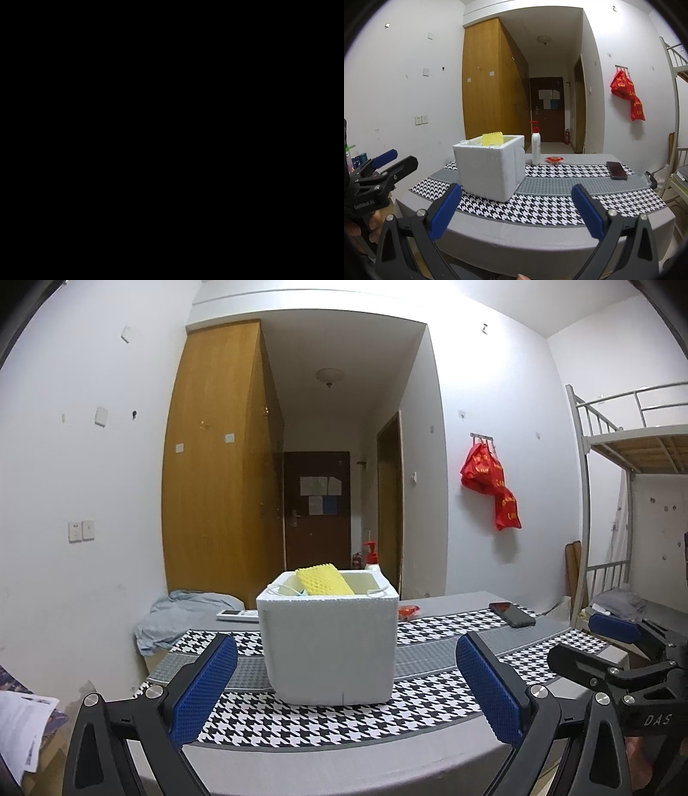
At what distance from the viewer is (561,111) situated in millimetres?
3782

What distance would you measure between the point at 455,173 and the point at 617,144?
1.66 metres

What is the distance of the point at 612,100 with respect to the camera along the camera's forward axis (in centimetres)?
114.1

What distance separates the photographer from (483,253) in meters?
0.22

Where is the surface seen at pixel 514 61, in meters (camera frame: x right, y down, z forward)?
(-0.030, -1.652, 2.159)

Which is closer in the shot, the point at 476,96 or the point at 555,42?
the point at 476,96

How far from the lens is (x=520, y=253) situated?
7.89 inches

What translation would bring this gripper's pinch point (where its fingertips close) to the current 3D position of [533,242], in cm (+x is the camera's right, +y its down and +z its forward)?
(3.4, 15.6, 8.4)

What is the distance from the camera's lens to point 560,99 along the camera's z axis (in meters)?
3.69

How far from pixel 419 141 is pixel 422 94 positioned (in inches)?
19.30

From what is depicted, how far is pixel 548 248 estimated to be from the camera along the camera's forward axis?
0.19m

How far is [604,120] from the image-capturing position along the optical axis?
1256 millimetres

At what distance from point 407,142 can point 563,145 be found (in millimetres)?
3680

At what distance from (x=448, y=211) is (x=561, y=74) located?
4.31 metres

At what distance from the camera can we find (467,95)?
1.69 m

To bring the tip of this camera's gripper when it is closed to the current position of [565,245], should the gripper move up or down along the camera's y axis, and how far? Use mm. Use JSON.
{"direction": "down", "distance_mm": 158}

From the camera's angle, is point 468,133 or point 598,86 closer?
point 598,86

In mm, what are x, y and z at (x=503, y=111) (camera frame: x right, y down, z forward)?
(-179, -467, 1723)

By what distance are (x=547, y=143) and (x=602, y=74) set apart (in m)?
2.98

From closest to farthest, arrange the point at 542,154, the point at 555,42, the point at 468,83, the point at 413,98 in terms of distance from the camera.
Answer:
the point at 542,154 → the point at 413,98 → the point at 468,83 → the point at 555,42

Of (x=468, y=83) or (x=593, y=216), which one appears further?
(x=468, y=83)

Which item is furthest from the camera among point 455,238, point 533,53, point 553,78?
point 553,78

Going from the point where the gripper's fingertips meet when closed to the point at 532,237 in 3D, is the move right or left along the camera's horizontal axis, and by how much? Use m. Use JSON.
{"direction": "right", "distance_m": 0.033}

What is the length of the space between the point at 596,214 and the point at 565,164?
548 mm

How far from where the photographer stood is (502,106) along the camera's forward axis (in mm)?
1697

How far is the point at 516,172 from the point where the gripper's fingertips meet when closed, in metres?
0.28

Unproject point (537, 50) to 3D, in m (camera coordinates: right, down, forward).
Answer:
(0.543, -2.443, 2.686)
